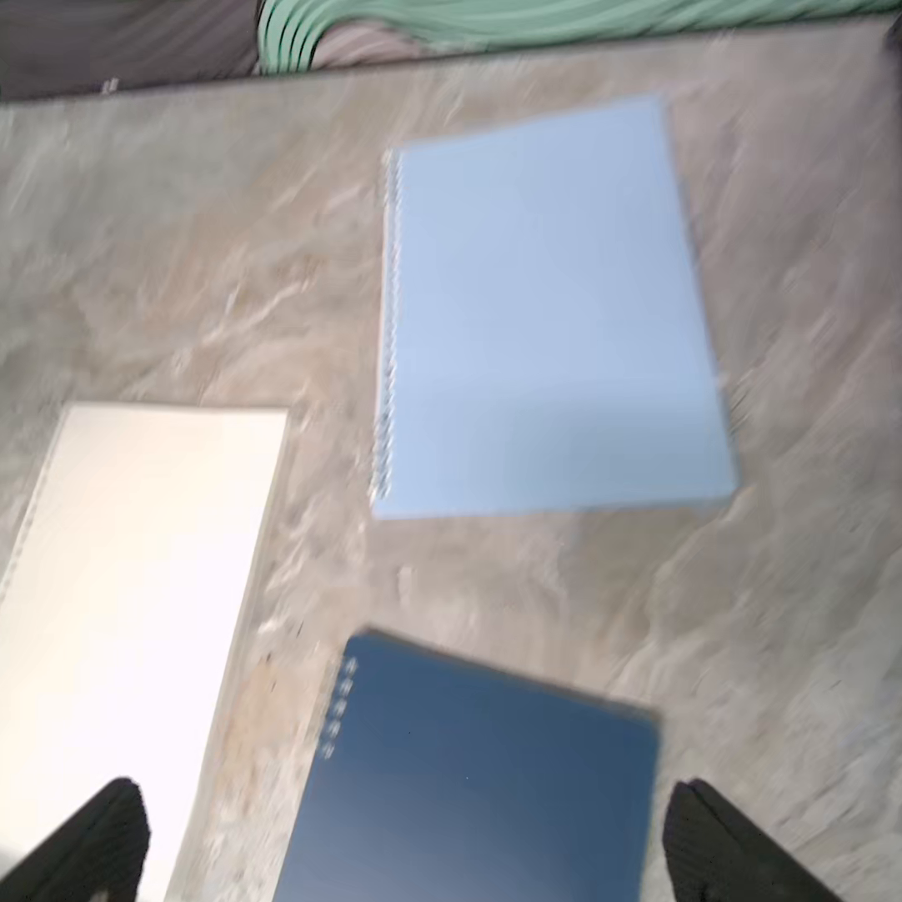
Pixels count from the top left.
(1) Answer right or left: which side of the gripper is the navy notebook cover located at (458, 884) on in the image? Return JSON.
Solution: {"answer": "right"}
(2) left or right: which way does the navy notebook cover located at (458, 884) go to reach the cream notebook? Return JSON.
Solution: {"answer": "left"}
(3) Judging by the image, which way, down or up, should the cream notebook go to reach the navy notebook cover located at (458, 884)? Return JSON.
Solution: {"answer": "down"}
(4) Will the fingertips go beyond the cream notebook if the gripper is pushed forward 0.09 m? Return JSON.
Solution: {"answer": false}
